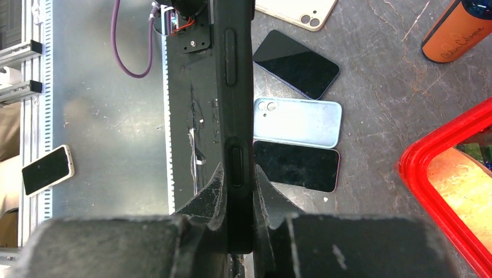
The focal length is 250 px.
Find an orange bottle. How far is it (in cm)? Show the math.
Pixel: (462, 27)
Edge pixels: (441, 15), (477, 43)
Span in the image = √((477 − 441)² + (43 − 15)²) = 46 px
Physical span ≈ 5.3 cm
Distance = focal length × physical span / span in the image = 250 × 5.3 / 46 = 28.8 cm
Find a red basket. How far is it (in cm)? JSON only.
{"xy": [474, 121], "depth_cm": 15.3}
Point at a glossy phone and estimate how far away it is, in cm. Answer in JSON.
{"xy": [50, 169], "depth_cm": 60.2}
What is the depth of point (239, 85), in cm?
8.6
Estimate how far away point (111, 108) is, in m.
0.566
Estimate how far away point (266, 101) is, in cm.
44.9
